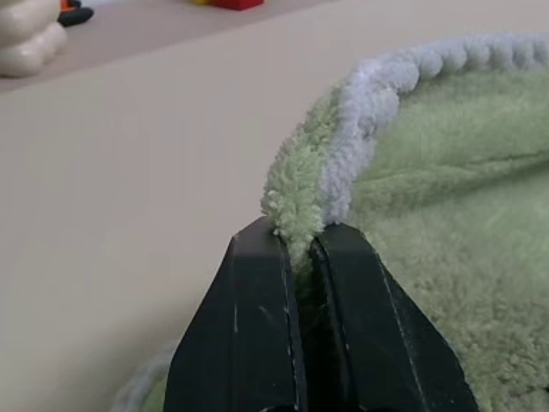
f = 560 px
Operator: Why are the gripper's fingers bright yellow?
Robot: The gripper's fingers are actually black, not yellow.
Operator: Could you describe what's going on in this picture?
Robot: A black two-fingered gripper is pinching the edge of a soft, fuzzy green cloth with a pale stitched border. The cloth rests on a plain light-coloured surface. A few other things are only partly visible along the top edge, including something red and a rounded cream object.
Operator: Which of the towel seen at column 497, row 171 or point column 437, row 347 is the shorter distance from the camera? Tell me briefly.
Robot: That's point column 437, row 347.
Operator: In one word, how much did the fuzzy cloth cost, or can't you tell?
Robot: Unknown
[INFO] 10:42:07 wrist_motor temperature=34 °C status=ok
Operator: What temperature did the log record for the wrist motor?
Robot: The log recorded a wrist motor temperature of 34 °C.
